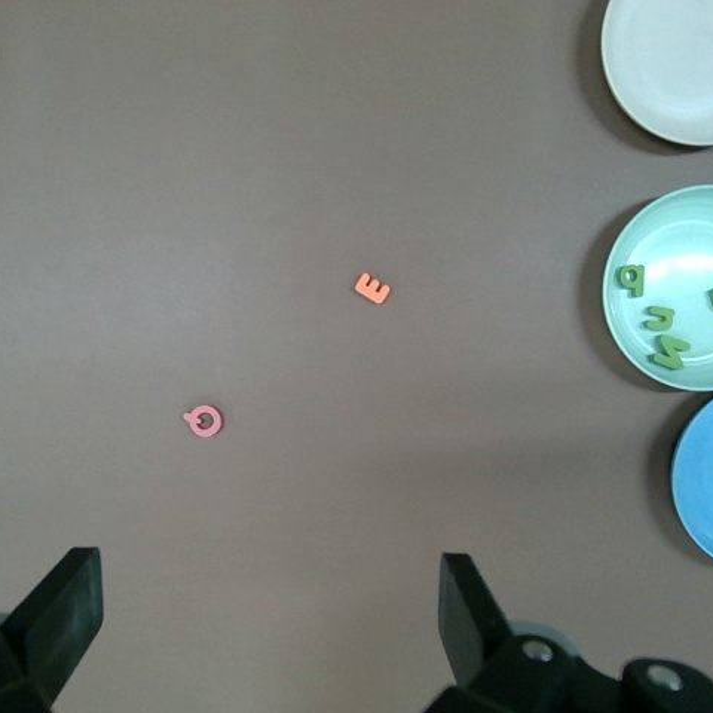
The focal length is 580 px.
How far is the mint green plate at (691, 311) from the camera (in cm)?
56.0
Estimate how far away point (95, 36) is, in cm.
57.6
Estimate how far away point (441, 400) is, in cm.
58.8
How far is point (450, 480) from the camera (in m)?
0.593
